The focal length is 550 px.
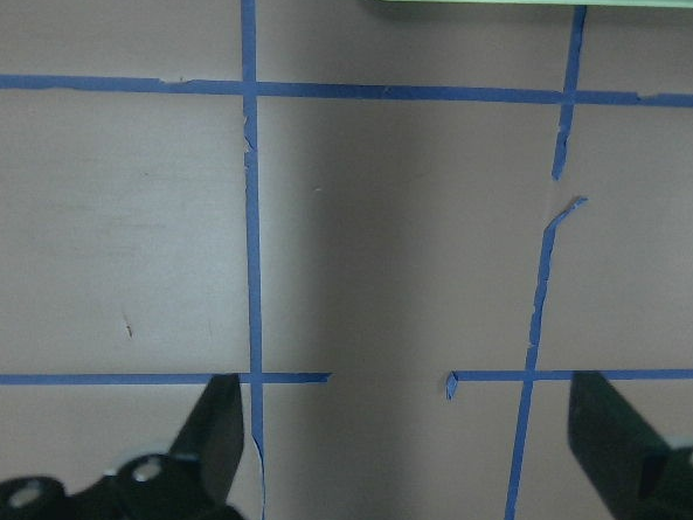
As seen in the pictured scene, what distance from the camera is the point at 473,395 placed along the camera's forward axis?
48.5 cm

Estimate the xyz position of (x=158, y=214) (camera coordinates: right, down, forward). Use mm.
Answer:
(-144, -35, 423)

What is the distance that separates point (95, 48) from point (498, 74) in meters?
0.288

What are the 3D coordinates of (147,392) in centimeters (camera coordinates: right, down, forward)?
(-16.8, 11.2, 47.1)

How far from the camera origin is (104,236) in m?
0.426

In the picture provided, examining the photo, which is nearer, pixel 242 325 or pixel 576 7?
pixel 576 7

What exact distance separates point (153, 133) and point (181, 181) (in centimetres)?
3.9

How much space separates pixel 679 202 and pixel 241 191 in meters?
0.352

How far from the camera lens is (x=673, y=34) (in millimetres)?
394

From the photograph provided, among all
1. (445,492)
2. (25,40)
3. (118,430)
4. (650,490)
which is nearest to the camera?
(650,490)

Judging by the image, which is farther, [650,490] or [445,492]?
[445,492]

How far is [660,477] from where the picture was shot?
95 mm

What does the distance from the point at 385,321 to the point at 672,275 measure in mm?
248

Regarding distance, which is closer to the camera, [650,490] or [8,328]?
[650,490]

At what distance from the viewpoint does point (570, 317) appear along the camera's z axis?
18.28 inches

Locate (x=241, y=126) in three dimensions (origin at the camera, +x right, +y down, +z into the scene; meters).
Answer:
(-0.077, -0.098, 0.405)

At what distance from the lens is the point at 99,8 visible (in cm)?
37.7

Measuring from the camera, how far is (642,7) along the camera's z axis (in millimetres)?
387

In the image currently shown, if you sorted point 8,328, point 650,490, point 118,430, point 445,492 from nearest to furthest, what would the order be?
point 650,490
point 8,328
point 118,430
point 445,492

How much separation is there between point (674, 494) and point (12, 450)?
540 millimetres

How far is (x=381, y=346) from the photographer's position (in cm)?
46.6

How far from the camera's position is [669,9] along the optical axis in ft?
1.275

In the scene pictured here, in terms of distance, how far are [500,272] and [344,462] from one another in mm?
223
